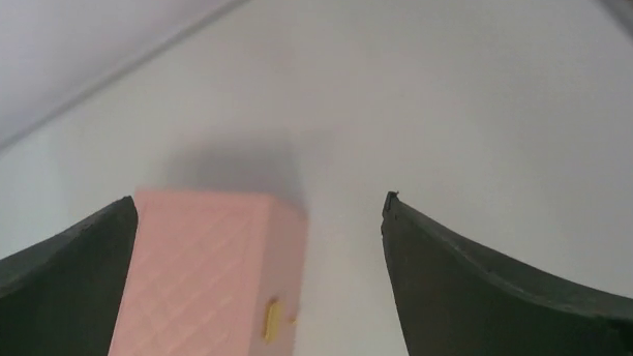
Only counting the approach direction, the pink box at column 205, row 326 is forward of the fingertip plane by 5.5 centimeters.
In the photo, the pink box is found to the left of the gripper.
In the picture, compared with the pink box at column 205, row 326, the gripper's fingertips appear higher.
